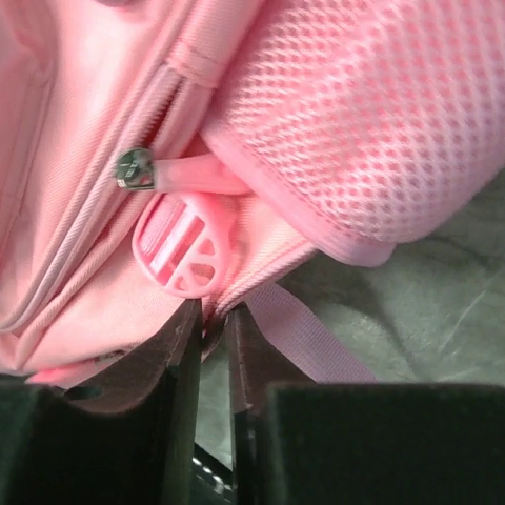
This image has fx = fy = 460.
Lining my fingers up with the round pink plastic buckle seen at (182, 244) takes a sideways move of 0.9 centimetres left.
